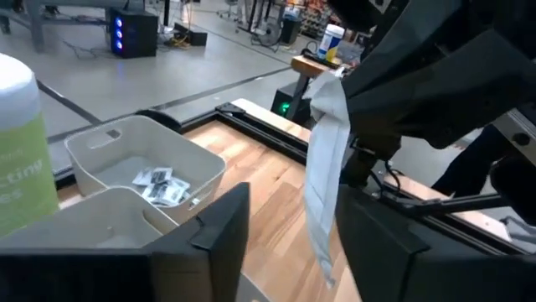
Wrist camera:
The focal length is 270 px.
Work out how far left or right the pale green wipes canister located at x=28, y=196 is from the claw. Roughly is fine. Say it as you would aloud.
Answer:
Left by twenty-three centimetres.
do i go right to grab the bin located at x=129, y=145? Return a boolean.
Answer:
False
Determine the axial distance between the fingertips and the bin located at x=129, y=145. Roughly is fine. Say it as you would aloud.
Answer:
Thirty-five centimetres.
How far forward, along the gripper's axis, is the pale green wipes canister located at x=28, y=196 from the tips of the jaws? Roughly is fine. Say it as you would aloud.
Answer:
Twelve centimetres.
